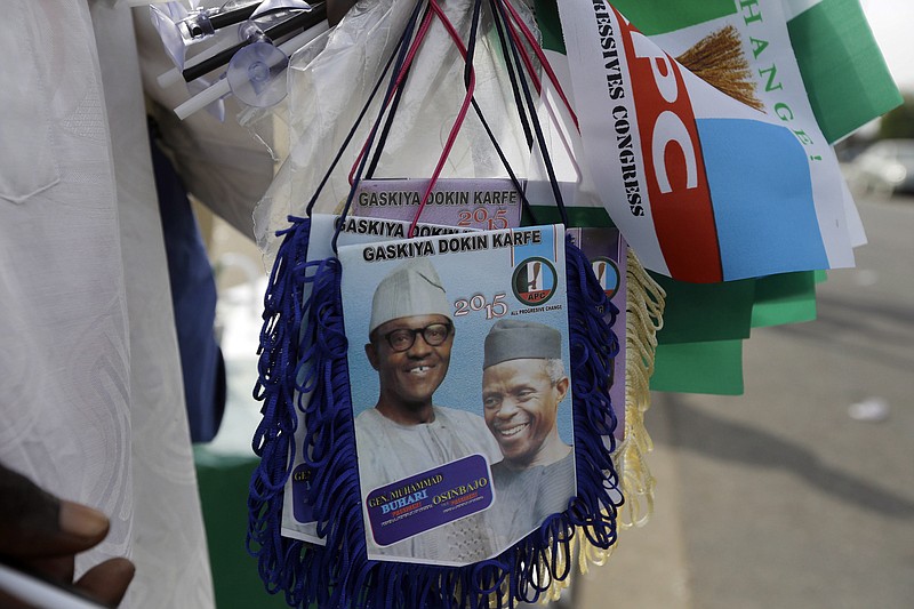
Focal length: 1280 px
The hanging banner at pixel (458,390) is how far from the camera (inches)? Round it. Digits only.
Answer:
22
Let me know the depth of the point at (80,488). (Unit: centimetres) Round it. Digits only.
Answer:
54
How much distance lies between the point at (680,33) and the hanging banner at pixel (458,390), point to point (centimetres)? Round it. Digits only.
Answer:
21
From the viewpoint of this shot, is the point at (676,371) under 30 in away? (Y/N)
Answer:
Y
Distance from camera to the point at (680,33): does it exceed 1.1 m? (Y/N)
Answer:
N
